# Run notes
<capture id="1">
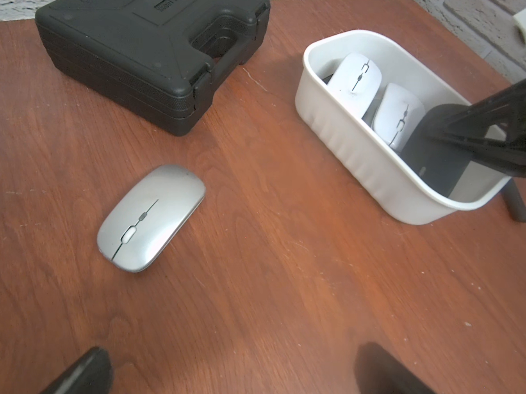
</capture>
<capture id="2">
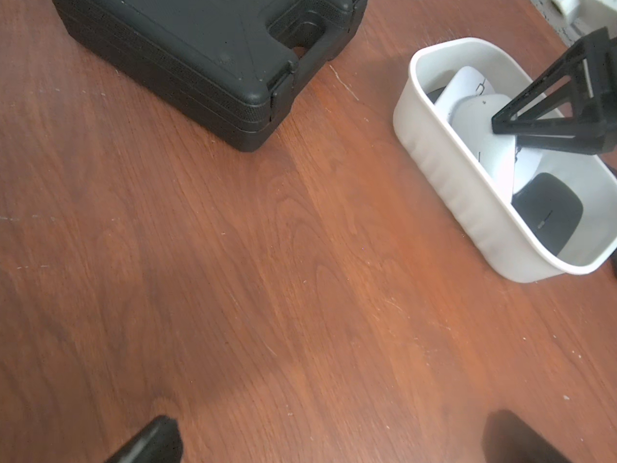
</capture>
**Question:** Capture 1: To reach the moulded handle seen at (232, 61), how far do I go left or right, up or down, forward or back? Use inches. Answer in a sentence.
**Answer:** Reaching the moulded handle seen at (232, 61) means the fingers travel 0.2 in to the left, 3.5 in up and 11.9 in forward.

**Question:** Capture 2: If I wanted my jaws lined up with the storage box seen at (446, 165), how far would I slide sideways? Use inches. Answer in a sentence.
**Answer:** The sideways correction needed to align the end effector with the storage box seen at (446, 165) is 4.1 in to the right.

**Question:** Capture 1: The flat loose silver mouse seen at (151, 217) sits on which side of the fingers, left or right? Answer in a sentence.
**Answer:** The side of the gripper that the flat loose silver mouse seen at (151, 217) is on is the left.

